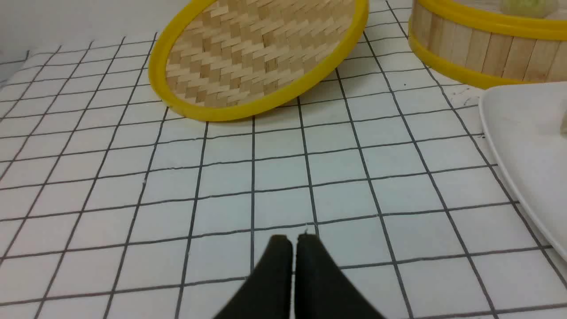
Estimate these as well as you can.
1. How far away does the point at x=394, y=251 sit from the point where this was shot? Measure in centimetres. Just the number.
27.2
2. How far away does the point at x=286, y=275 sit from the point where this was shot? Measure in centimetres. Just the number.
9.1
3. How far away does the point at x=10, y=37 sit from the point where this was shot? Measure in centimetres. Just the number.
56.8
